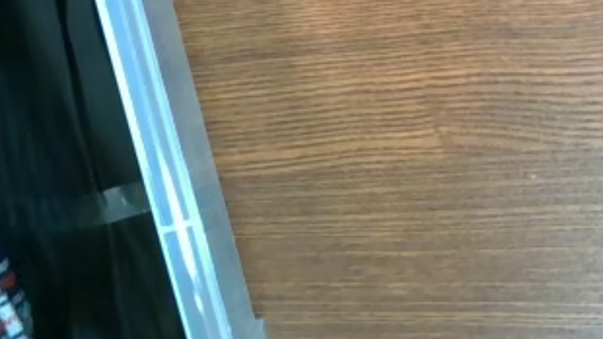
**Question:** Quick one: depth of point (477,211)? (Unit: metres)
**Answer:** approx. 0.282 m

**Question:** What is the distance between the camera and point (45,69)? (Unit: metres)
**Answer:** approx. 0.254 m

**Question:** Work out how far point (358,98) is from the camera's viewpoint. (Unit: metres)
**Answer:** approx. 0.283 m

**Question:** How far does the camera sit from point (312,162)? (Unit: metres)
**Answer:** approx. 0.286 m

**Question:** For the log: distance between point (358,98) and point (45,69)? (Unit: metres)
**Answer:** approx. 0.134 m

